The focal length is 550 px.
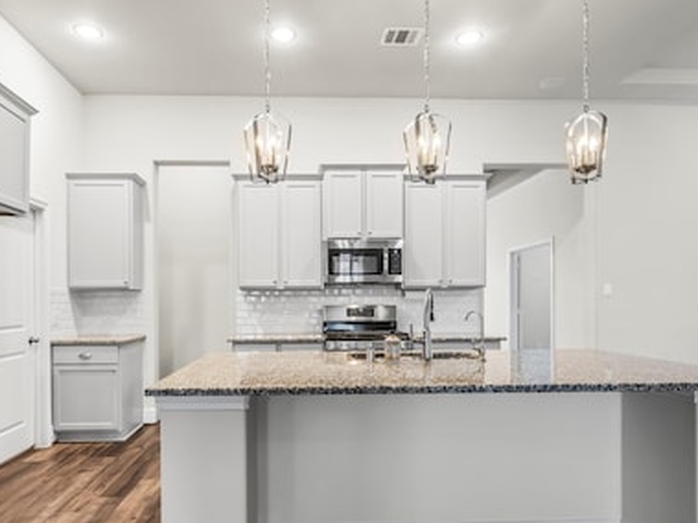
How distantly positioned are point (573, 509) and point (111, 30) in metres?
4.42

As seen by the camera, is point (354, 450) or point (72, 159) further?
point (72, 159)

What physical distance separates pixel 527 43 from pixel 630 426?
10.7ft

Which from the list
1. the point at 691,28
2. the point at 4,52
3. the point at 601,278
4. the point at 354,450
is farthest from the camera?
the point at 601,278

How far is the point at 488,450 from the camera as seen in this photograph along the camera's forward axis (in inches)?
102

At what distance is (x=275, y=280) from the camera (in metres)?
5.22

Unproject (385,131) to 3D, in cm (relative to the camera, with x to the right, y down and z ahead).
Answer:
(35, -129, 576)

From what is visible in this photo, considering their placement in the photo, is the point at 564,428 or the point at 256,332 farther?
the point at 256,332

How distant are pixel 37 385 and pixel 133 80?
288 cm

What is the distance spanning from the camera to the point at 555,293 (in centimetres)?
678

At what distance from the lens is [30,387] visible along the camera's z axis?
14.2 feet

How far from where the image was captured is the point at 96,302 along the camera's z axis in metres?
5.22

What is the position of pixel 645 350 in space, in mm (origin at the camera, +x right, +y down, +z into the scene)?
(3011, 935, 5789)

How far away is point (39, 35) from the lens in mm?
4285

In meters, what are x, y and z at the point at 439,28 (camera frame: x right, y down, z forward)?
(0.66, -1.73, 4.39)

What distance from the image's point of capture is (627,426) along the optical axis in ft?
8.66

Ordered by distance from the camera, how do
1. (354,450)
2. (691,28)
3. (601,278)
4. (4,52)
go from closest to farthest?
(354,450) < (4,52) < (691,28) < (601,278)

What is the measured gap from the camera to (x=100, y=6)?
3917 mm

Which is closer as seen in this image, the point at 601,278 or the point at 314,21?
the point at 314,21

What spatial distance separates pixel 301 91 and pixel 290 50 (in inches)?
34.9

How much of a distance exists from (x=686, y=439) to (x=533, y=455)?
2.07 feet

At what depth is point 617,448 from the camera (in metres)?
2.68

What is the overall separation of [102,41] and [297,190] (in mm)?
2009
